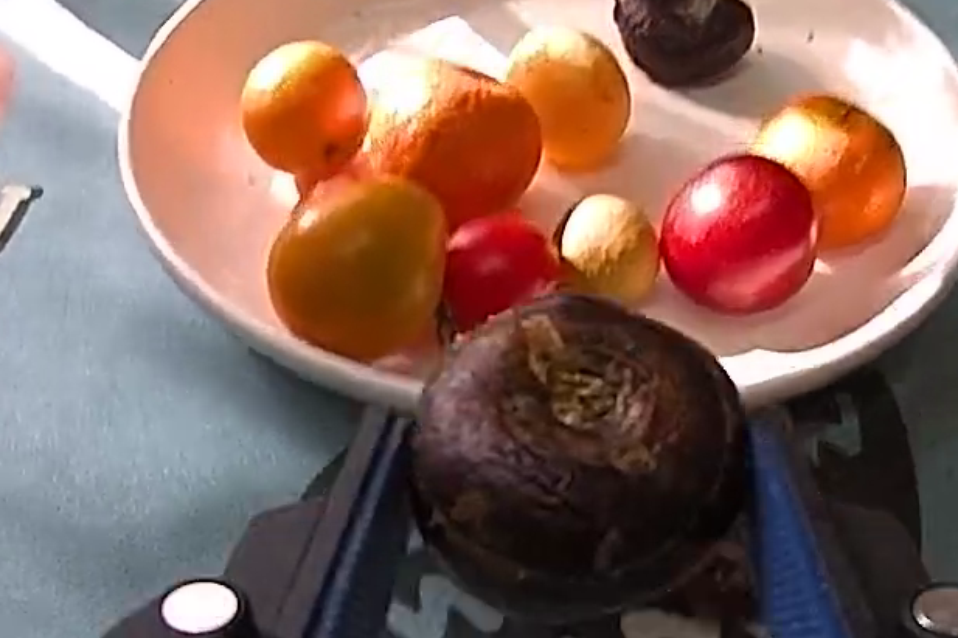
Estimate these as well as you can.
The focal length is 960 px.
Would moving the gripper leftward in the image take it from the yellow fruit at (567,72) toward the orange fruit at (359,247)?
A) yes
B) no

A) yes

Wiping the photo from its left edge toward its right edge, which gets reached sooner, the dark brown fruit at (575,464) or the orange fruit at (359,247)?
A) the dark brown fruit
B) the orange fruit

B) the orange fruit

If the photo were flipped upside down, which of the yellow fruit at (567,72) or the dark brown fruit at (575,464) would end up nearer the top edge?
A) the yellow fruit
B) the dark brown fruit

B) the dark brown fruit

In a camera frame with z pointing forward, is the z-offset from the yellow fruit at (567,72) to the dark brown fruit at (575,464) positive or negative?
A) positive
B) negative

B) negative

